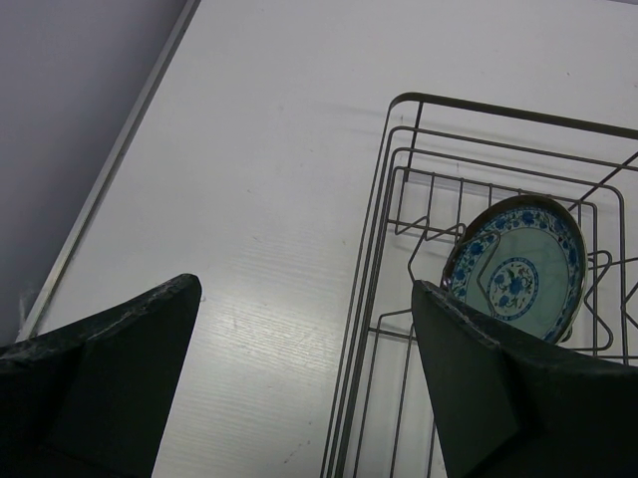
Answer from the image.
the dish rack at pixel <455, 156> left or right of hand ... right
the blue-patterned plate at pixel <516, 266> lateral displacement from the fingertips ... 16 centimetres to the right
the dish rack at pixel <455, 156> forward distance from tips along the tool axis ... 27 centimetres
